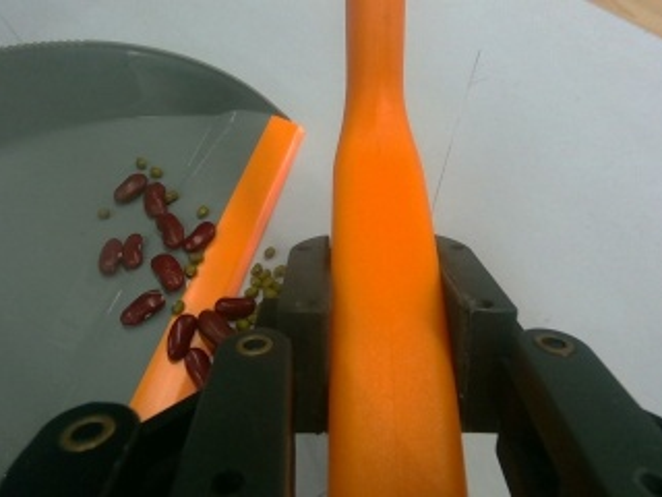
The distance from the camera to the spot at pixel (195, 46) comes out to 24.4 centimetres.
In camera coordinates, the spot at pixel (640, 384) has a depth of 15.6 centimetres.
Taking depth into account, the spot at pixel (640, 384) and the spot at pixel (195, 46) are 25.7 centimetres apart.
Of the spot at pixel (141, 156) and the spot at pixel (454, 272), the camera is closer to the spot at pixel (454, 272).
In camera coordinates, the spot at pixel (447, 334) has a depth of 8.4 centimetres.
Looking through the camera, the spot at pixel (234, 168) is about 20.0 centimetres away.
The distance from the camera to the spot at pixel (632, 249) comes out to 18.6 centimetres.
